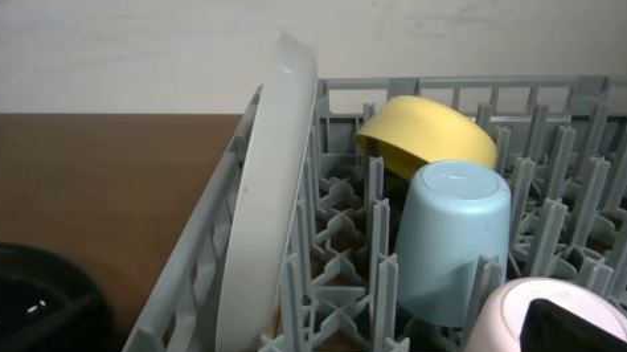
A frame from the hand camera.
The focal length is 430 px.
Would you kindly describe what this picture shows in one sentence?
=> A grey dish rack on a brown surface holds a white plate standing on its edge, a yellow bowl, a light blue cup and a pale pink cup.
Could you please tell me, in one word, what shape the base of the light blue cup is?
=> Round
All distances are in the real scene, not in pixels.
Please compute the straight-line distance between pixel [372, 135] and pixel [558, 311].
=> Approximately 25.6 cm.
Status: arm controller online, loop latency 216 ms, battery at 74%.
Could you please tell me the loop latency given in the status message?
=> The loop latency is 216 ms.
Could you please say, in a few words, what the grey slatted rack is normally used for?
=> Holding dishes while they dry
